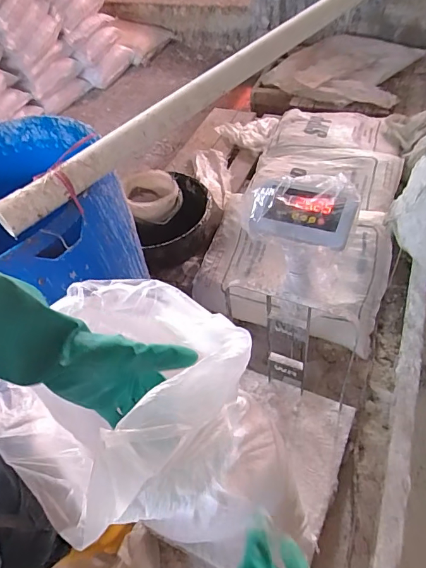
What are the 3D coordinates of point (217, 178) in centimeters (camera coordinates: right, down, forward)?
(2.0, -44.6, 175.8)

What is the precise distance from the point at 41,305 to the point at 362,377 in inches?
45.59

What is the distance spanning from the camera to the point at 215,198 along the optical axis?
5.375ft

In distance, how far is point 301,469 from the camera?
1.075m

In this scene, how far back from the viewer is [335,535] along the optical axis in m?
1.077

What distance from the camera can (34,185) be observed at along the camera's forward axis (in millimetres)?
740

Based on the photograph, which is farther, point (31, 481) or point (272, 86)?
point (272, 86)

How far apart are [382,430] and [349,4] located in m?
1.202

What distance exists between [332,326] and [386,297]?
41.1 cm

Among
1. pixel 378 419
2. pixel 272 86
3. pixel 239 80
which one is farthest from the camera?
pixel 272 86

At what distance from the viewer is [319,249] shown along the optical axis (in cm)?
79.0

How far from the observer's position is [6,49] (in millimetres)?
2280

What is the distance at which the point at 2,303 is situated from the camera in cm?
38.9

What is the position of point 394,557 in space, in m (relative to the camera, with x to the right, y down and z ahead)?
(0.367, 0.553, 0.839)

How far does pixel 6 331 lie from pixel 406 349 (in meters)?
1.061

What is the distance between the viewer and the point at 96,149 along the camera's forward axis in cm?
78.4

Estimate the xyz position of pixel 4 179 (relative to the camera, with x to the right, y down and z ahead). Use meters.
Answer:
(-0.578, -0.290, 1.151)

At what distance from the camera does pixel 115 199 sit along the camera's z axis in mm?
913

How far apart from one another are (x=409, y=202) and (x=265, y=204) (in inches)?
25.19

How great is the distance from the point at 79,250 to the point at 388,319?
3.741 feet

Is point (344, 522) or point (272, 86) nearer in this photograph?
point (344, 522)

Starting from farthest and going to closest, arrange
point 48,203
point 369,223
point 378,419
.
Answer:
1. point 369,223
2. point 378,419
3. point 48,203

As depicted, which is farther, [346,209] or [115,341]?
[346,209]
